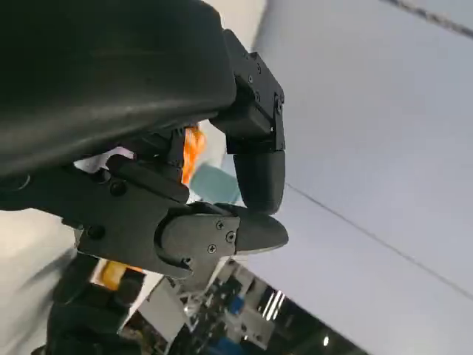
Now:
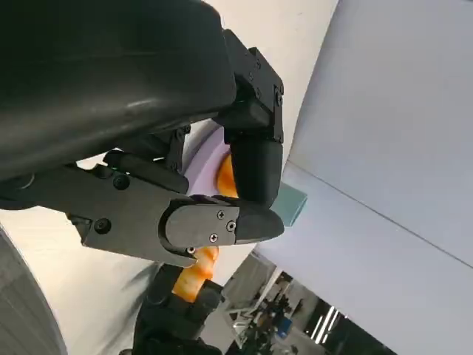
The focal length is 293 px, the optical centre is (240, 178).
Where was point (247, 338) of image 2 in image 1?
[198, 320]
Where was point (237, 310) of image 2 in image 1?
[188, 294]
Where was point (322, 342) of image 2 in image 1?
[273, 318]
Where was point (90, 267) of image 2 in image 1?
out of view
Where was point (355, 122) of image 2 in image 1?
[288, 109]
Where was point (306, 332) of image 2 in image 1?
[258, 308]
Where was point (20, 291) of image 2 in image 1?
out of view
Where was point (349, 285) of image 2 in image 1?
[285, 265]
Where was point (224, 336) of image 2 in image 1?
[174, 320]
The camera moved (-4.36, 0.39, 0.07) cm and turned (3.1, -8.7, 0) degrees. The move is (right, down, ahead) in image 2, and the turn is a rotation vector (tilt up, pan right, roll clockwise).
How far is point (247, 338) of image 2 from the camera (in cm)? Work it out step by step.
Same point in image 1: (198, 320)
Lens distortion: small
Corrected for the turn = (198, 320) rotated by (-3.1, 8.7, 0) degrees = (242, 339)
Disparity in x = 242 − 247 = -5 px, too small to triangulate
Estimated depth ≈ 250.0 cm
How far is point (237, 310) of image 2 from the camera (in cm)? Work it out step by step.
Same point in image 1: (188, 294)
Lens distortion: small
Corrected for the turn = (188, 294) rotated by (-3.1, 8.7, 0) degrees = (232, 311)
Disparity in x = 232 − 237 = -5 px, too small to triangulate
Estimated depth ≈ 257.3 cm
